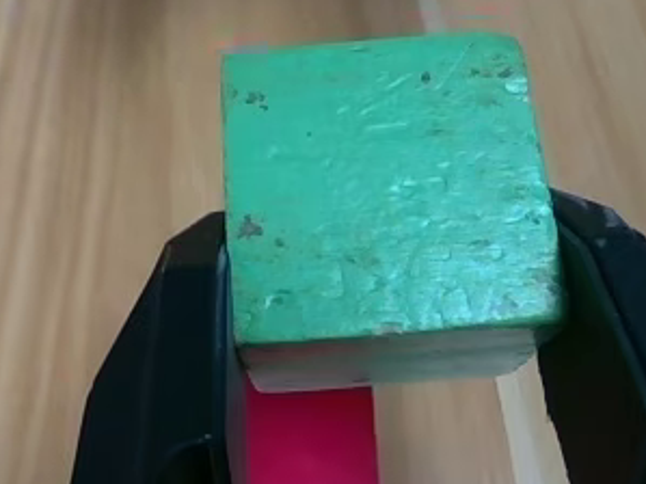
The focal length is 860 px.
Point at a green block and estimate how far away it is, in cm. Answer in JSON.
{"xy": [389, 223], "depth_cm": 10.5}
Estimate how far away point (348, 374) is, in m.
0.121
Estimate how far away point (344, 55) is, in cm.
11.5
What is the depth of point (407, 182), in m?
0.107
